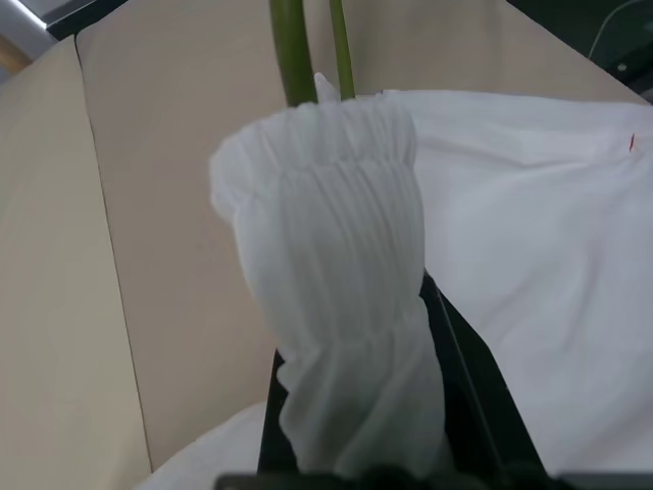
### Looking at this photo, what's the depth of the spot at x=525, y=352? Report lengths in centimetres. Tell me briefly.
The estimated depth of the spot at x=525, y=352 from the camera is 20.8 cm.

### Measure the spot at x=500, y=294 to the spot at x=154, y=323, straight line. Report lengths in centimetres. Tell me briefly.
The distance of the spot at x=500, y=294 from the spot at x=154, y=323 is about 24.5 cm.

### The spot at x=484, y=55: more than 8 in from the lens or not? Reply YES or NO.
YES

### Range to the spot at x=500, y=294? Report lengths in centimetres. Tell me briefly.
In this image, the depth of the spot at x=500, y=294 is roughly 22.3 cm.

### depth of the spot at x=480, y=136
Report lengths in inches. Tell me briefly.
In camera coordinates, the spot at x=480, y=136 has a depth of 10.3 in.

